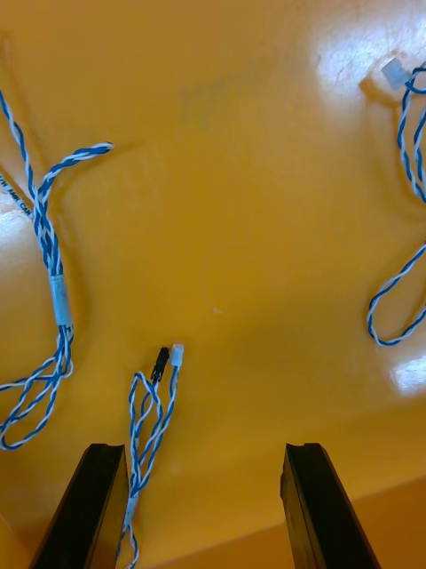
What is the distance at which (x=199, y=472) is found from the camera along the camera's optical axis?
0.553 feet

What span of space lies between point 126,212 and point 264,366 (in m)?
0.087

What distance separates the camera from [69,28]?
117 millimetres

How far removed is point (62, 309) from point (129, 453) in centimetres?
7.8

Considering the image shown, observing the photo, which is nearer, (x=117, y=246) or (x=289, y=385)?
(x=117, y=246)

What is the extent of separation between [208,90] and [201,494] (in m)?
0.180

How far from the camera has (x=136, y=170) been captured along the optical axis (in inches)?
5.11

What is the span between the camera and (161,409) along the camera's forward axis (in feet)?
0.494

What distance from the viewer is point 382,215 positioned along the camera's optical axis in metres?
0.137

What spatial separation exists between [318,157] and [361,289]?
5.6cm

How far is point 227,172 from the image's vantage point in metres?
0.131

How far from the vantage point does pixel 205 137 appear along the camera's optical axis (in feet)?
0.418

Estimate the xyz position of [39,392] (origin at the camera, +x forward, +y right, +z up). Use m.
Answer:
(0.151, -0.072, -0.047)

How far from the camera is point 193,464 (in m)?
0.167

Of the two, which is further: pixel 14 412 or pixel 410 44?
pixel 14 412

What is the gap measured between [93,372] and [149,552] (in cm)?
10.9

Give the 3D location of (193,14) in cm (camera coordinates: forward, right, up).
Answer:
(11.7, -0.4, 9.1)

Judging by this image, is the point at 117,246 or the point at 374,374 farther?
the point at 374,374

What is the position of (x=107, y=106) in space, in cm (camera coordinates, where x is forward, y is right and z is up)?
(12.3, -3.5, 6.3)

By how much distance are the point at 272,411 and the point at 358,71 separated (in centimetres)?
14.1

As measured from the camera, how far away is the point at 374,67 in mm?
123
